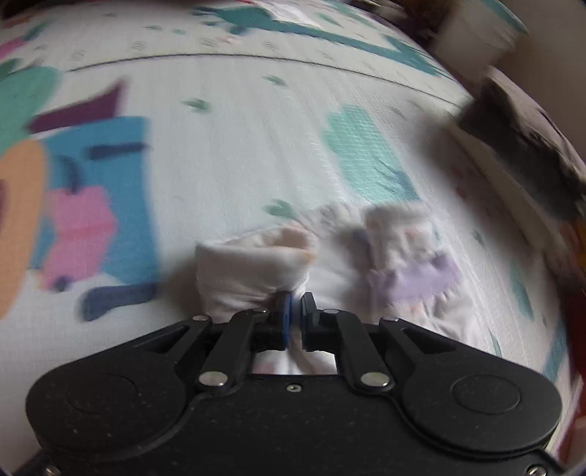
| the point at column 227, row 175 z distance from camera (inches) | 9.1 |
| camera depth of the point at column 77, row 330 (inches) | 5.3 |
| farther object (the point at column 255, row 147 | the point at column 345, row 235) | point at column 255, row 147 |
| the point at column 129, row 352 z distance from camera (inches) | 2.5 |
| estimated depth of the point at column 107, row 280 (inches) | 6.2 |
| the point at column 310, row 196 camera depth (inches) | 9.9 |
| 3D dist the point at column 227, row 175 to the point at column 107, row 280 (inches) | 5.3 |
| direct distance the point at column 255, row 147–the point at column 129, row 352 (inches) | 9.0 |
